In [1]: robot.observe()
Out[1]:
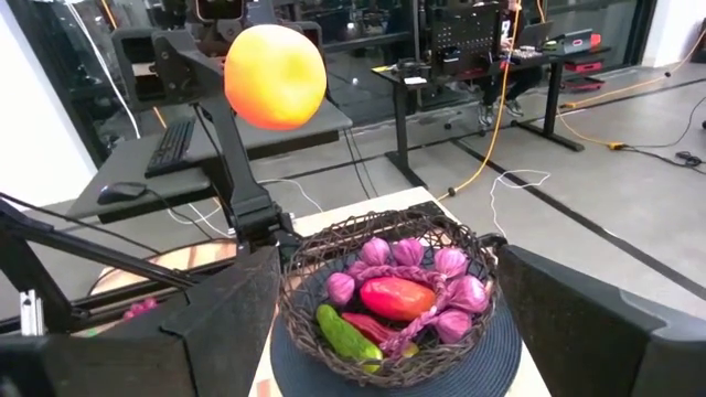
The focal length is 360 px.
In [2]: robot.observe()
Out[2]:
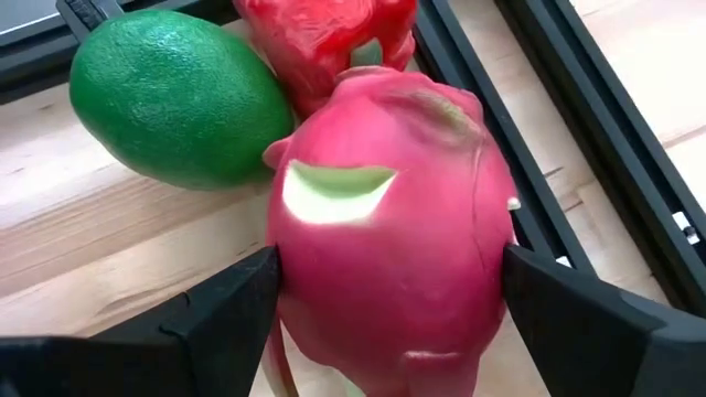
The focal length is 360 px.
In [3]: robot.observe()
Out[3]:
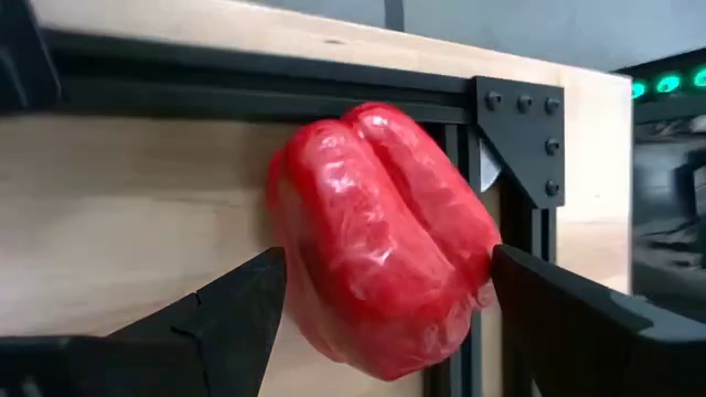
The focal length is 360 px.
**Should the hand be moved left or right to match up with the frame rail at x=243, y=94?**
left

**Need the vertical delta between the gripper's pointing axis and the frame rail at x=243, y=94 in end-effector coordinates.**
4.6 centimetres up

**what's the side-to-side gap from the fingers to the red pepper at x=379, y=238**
0.5 centimetres left

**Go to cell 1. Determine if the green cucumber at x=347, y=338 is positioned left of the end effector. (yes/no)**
yes

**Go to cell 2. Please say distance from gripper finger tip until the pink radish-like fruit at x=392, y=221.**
2.1 centimetres

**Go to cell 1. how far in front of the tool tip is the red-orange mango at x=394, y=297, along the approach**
33.0 centimetres

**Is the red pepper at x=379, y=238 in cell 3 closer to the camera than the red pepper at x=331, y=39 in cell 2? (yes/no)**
yes

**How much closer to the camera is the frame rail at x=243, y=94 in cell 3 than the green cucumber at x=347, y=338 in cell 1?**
33.6 centimetres

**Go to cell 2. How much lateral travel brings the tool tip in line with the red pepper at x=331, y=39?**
2.1 centimetres left

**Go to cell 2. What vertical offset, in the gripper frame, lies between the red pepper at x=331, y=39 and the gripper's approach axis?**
6.4 centimetres up

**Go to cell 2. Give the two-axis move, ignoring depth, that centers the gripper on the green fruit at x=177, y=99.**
7.4 centimetres left; 4.4 centimetres up

